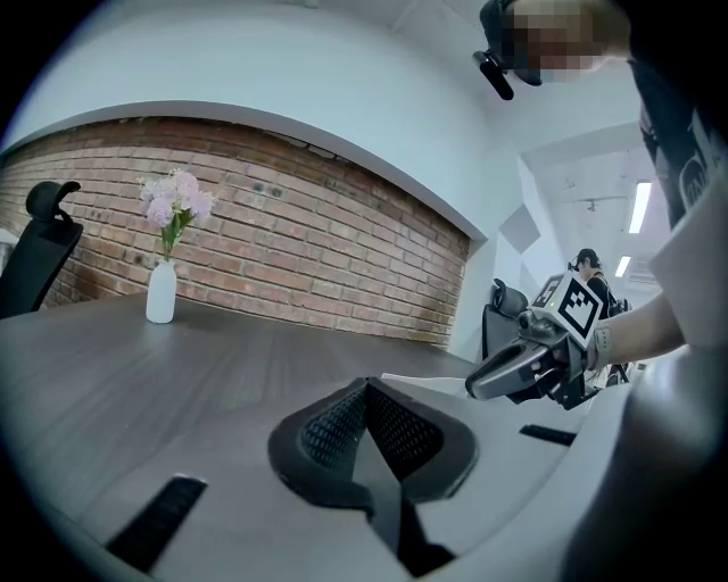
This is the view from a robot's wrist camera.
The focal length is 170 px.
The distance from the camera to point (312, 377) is 28.1 cm.
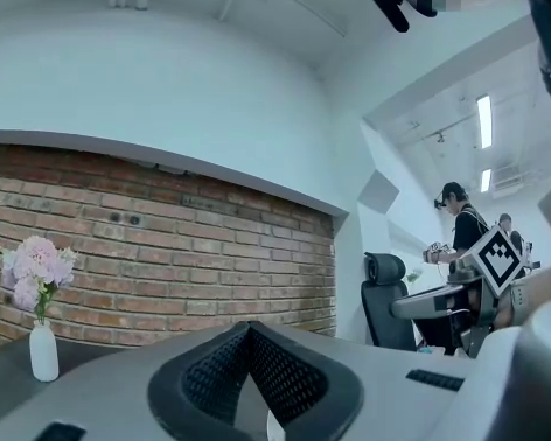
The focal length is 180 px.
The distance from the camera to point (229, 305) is 62.7 cm.
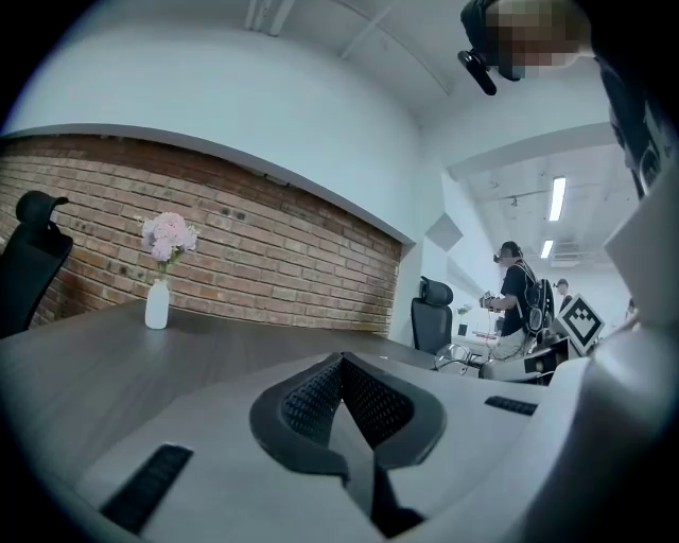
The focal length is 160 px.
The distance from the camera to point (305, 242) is 79.2 cm.
